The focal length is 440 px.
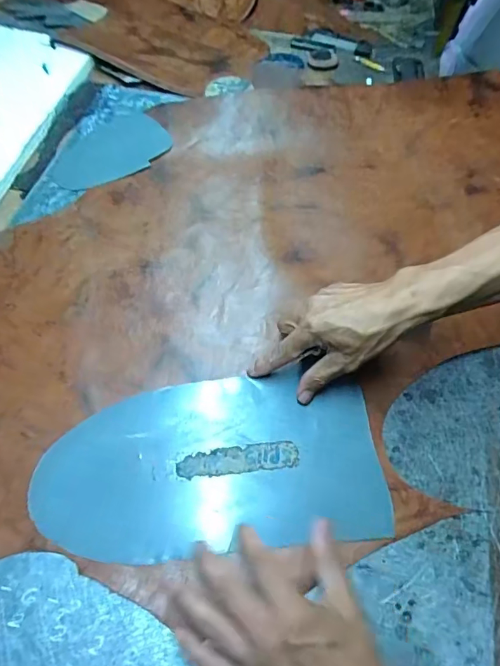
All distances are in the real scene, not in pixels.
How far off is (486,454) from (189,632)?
0.983 ft

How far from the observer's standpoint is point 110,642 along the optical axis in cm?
32.9

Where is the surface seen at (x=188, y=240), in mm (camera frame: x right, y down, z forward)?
(-74, -112, 525)

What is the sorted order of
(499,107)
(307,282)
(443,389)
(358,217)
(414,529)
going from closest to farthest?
(414,529), (443,389), (307,282), (358,217), (499,107)

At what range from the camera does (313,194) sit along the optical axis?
1.880ft

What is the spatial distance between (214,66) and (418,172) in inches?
15.50

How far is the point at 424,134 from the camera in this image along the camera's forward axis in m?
0.61

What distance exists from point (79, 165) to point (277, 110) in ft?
0.94

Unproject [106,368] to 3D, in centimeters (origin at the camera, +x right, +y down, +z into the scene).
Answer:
(-14.5, 3.6, 44.1)

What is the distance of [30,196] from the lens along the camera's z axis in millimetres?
555

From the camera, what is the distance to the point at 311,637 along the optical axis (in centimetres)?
28.2

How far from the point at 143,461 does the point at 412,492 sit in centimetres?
24.3

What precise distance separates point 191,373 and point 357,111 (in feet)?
1.51

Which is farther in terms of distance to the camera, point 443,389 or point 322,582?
point 443,389

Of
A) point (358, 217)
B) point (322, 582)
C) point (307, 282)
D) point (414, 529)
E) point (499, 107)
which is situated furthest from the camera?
point (499, 107)

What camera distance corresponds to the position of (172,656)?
1.070 feet

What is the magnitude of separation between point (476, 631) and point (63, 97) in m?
0.79

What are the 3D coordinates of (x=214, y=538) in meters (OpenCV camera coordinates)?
(-0.029, 0.171, 0.363)

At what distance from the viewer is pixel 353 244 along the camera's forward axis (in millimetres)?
532

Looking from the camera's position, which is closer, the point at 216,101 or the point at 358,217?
the point at 358,217

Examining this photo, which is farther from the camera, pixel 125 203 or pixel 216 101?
pixel 216 101

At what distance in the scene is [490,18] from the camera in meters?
1.94

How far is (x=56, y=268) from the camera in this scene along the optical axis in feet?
1.63
